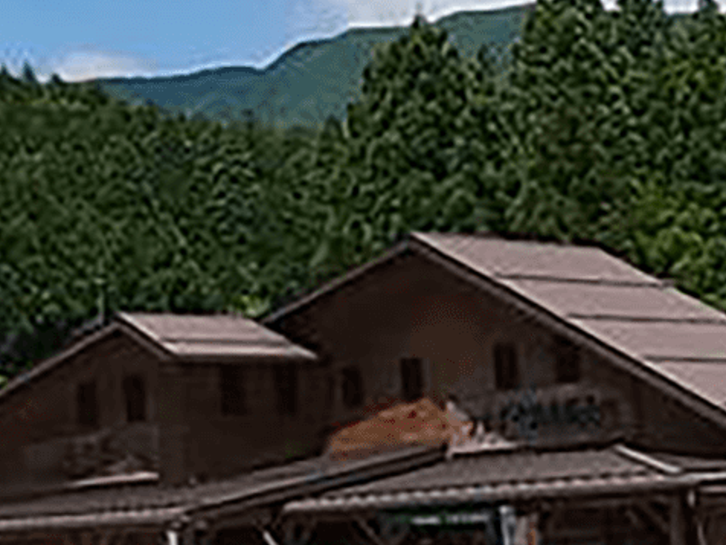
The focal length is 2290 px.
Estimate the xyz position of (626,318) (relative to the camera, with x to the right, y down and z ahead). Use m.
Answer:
(4.93, 0.86, 43.50)

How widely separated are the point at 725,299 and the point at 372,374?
17.3 m

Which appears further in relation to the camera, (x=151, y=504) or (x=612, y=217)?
(x=612, y=217)

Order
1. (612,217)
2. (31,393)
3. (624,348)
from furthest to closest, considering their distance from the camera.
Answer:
1. (612,217)
2. (31,393)
3. (624,348)

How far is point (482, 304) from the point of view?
1746 inches

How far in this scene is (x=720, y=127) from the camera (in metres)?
67.0

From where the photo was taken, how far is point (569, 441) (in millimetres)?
41920

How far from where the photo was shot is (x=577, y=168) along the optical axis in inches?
2854

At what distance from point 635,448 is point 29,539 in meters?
13.7

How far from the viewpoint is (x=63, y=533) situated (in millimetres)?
45173

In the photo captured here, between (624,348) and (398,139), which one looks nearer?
(624,348)

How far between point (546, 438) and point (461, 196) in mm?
30973

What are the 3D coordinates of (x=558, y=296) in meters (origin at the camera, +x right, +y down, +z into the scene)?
(3.67, 0.46, 43.45)

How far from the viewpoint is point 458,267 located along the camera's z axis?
144 ft

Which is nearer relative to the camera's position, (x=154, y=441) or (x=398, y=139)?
(x=154, y=441)

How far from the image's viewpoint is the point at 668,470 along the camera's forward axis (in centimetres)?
3699

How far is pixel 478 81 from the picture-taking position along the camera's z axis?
79.0 metres

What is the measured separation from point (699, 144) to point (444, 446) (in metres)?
29.1

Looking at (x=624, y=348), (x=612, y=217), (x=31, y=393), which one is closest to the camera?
(x=624, y=348)

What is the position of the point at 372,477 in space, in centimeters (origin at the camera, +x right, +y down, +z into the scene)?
(18, 388, 4359)

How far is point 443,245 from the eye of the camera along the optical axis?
4437cm

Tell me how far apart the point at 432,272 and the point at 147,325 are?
20.6 ft

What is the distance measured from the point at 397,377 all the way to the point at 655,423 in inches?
279
